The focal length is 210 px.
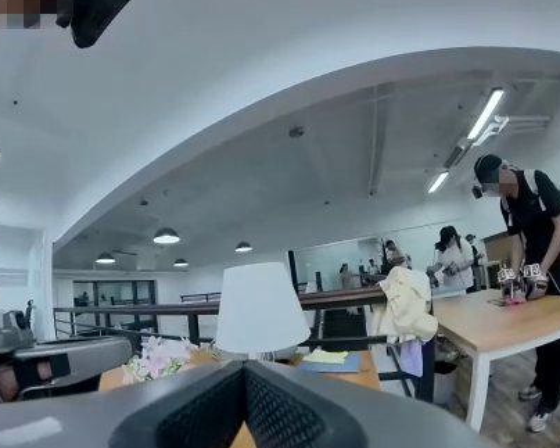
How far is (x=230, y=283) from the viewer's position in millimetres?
400

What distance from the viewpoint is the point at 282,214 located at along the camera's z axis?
554.7cm

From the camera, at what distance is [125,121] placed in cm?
172.2

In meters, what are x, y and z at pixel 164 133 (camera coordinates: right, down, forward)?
(-0.894, -0.755, 1.492)

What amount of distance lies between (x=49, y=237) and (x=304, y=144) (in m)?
4.457

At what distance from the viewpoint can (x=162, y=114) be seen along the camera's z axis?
5.093 ft

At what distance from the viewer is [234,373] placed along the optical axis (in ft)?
0.290

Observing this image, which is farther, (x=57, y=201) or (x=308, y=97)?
(x=57, y=201)

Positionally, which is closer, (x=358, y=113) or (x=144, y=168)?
(x=144, y=168)

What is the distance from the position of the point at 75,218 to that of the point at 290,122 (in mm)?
3189

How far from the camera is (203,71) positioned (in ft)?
4.846

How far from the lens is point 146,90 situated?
5.287 ft

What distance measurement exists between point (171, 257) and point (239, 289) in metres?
5.593

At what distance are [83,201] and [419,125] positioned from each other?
16.841ft

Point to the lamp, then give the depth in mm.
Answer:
(261, 309), 364 mm

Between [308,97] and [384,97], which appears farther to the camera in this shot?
[384,97]

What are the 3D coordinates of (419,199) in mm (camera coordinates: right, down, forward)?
(3649, -731, 5197)

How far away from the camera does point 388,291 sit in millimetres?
778
